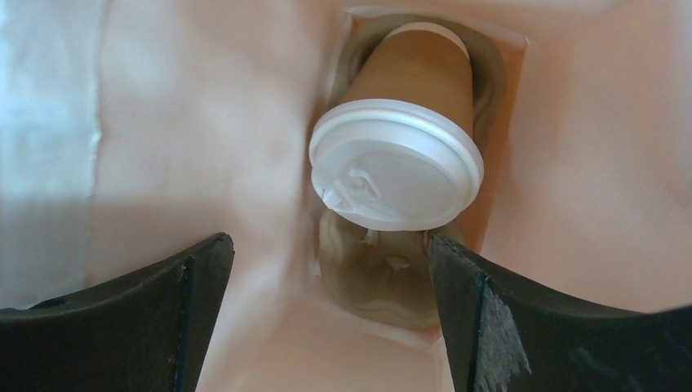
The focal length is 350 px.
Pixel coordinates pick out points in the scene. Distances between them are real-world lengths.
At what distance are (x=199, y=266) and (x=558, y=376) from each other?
10.2 centimetres

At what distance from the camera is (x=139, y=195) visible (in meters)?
0.11

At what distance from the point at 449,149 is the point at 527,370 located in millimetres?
89

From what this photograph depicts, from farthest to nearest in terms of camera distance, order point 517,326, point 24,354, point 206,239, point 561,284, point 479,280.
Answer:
point 561,284
point 206,239
point 479,280
point 517,326
point 24,354

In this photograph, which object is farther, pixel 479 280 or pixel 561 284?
pixel 561 284

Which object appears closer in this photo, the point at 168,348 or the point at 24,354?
the point at 24,354

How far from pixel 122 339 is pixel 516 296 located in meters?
0.09

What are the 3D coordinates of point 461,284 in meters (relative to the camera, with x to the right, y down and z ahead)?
(0.035, 0.026, 0.109)

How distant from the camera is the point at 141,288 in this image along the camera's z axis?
0.09 m

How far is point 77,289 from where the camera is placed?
0.09 m

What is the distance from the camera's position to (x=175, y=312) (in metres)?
0.10

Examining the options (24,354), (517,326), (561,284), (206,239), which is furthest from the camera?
(561,284)

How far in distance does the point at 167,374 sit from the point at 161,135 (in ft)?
0.23

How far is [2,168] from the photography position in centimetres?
7.7

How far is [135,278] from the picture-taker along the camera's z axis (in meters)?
0.09

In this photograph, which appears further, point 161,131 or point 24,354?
point 161,131

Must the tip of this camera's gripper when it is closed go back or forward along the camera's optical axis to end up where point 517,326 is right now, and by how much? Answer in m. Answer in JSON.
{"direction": "back", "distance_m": 0.074}

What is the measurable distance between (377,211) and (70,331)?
0.13m

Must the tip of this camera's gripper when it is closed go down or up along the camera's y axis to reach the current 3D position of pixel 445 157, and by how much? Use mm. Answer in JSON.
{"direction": "up", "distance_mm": 35}

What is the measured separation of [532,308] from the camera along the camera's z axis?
2.78 inches

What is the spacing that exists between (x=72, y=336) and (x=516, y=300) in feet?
0.29

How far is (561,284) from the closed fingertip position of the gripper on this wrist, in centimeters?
11.7

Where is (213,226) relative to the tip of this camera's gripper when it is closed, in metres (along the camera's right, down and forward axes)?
(-0.046, -0.007, -0.006)

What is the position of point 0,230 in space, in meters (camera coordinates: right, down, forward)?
(-0.078, 0.007, 0.079)

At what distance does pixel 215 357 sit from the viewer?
166 millimetres

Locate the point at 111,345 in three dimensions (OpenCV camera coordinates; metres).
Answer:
(-0.049, 0.030, 0.072)

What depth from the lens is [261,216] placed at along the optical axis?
17.5 centimetres
